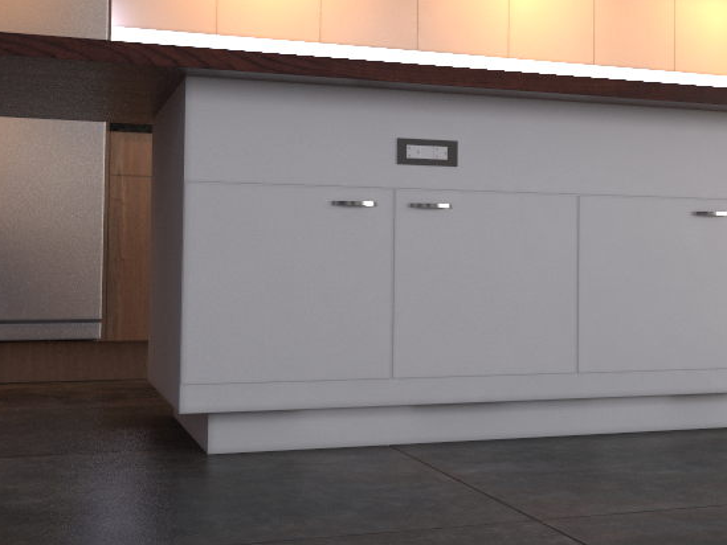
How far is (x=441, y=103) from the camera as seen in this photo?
303cm

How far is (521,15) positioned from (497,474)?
3.81m

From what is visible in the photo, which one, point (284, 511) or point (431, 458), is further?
point (431, 458)

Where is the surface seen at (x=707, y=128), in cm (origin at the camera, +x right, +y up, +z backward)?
(97, 41, -323)

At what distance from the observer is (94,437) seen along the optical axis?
129 inches

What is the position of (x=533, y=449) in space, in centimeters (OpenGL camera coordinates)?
(43, -45, -295)

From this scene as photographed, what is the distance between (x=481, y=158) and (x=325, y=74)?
49 cm

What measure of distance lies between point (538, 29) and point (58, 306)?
274cm

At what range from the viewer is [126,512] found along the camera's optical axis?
226 cm

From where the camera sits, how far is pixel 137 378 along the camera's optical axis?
4977mm

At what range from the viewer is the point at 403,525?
2.09 meters

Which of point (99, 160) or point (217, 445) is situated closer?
point (217, 445)

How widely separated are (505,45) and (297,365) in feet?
11.1

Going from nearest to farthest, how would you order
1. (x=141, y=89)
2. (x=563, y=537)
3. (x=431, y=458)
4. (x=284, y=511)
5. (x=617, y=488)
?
1. (x=563, y=537)
2. (x=284, y=511)
3. (x=617, y=488)
4. (x=431, y=458)
5. (x=141, y=89)

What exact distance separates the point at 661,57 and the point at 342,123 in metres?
3.66

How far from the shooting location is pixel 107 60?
2.71 m

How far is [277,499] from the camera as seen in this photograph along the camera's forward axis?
2.35 m

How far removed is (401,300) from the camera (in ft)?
9.85

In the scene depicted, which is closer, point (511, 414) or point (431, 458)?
point (431, 458)

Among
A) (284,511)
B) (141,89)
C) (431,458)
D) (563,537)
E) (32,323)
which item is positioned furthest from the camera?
(32,323)

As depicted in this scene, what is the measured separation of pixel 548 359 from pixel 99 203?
2.37 metres

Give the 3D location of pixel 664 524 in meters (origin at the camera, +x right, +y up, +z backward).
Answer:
(0.53, -0.45, -2.05)

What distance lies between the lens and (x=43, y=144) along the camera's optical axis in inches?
188
